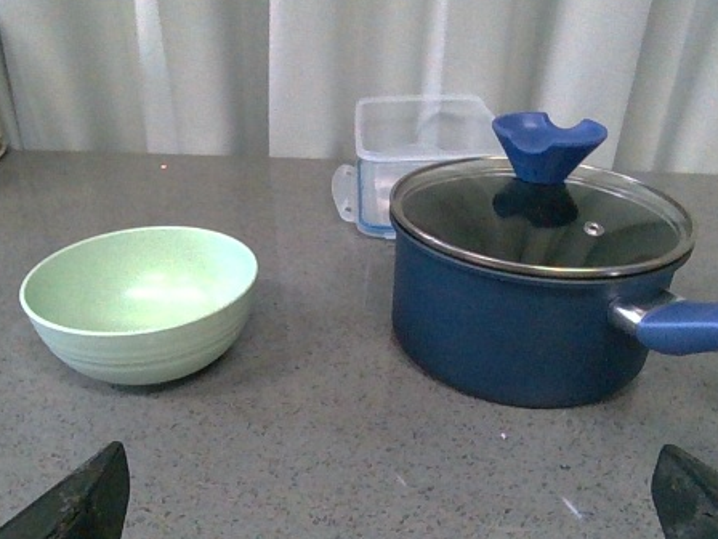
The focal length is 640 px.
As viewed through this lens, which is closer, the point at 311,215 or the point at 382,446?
the point at 382,446

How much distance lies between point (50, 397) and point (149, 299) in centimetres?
9.7

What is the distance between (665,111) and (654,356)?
1.369ft

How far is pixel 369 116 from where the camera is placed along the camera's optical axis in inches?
27.25

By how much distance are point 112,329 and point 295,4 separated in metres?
0.41

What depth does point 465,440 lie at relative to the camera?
12.46 inches

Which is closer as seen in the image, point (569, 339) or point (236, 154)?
point (569, 339)

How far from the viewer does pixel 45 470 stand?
11.32 inches

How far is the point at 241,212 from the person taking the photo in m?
0.59

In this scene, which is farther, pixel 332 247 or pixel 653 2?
pixel 653 2

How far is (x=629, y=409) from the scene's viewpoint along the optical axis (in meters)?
0.34

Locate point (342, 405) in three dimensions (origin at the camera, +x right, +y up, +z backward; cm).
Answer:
(-0.9, -7.3, -33.8)

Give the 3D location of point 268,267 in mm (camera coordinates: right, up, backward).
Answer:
(-69, 1, -486)

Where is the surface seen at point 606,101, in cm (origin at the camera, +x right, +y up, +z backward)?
(25.3, 17.0, -67.9)

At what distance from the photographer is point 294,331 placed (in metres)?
0.40

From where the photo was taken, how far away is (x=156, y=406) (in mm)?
331

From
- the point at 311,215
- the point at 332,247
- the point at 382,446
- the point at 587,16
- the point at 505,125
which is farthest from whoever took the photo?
the point at 587,16

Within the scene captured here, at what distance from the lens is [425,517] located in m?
0.27

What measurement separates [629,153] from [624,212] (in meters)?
0.41

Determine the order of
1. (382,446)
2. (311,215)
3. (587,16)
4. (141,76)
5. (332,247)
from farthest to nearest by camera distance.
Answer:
(141,76) > (587,16) > (311,215) > (332,247) > (382,446)

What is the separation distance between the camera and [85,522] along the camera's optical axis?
80mm

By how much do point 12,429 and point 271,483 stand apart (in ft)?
0.47

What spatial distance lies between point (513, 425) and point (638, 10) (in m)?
0.48
